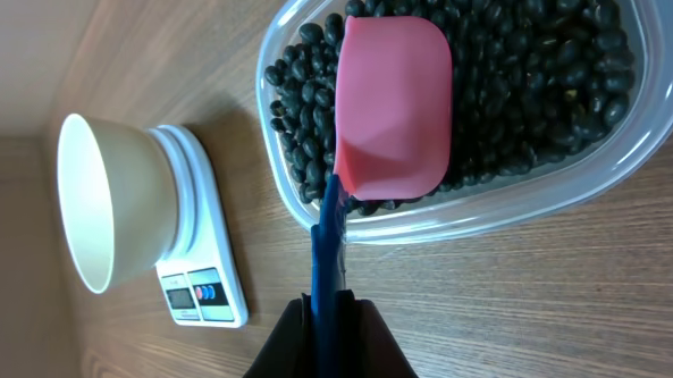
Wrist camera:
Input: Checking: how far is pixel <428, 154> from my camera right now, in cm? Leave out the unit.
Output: 12.7
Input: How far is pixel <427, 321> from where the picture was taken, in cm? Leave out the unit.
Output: 22.7
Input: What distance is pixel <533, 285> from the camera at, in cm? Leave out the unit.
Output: 18.3
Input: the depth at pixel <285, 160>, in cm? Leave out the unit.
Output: 18.7
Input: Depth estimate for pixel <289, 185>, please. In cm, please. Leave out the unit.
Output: 18.5
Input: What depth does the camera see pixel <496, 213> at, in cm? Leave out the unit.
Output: 12.2
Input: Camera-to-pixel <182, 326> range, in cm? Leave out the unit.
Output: 46.8
